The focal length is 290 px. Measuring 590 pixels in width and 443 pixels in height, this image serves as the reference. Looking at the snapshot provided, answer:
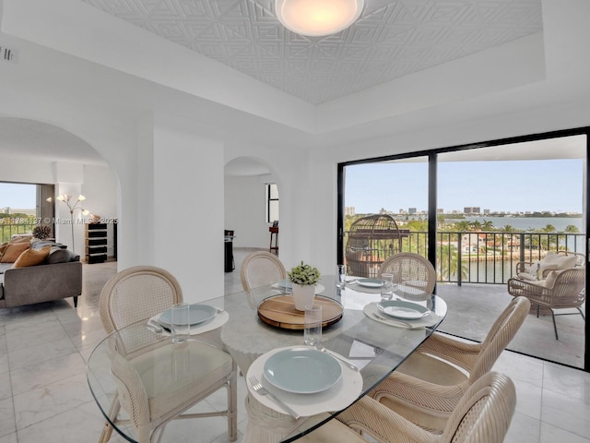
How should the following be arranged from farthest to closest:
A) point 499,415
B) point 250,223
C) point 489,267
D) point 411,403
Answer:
point 250,223, point 489,267, point 411,403, point 499,415

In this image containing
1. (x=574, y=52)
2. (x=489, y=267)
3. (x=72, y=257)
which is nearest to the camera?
(x=574, y=52)

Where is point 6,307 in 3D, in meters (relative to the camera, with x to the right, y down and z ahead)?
(-3.59, 1.07, 3.61)

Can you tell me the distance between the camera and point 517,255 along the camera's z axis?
10.0ft

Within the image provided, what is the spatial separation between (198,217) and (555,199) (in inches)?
139

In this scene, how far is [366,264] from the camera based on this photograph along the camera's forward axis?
13.9ft

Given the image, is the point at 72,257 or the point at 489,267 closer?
the point at 489,267

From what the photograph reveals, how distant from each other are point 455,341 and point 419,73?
2.29 m

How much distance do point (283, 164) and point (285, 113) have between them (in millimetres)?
1316

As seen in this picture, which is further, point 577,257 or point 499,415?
point 577,257

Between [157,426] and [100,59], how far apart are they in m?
2.17

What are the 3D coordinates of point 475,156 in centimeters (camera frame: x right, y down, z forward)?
(201, -72, 323)

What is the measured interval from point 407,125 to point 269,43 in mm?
1726

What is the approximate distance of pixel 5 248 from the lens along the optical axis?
536cm

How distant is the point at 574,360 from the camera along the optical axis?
256 centimetres

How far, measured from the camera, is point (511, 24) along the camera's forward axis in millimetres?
1996

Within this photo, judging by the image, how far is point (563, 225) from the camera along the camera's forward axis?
270 centimetres

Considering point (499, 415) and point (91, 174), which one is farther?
point (91, 174)

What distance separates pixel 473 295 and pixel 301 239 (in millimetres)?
2430

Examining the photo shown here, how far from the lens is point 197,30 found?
2.11m

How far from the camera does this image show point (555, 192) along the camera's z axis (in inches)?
107

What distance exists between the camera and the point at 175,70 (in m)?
2.28

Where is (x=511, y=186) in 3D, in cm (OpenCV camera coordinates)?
(222, -35, 297)
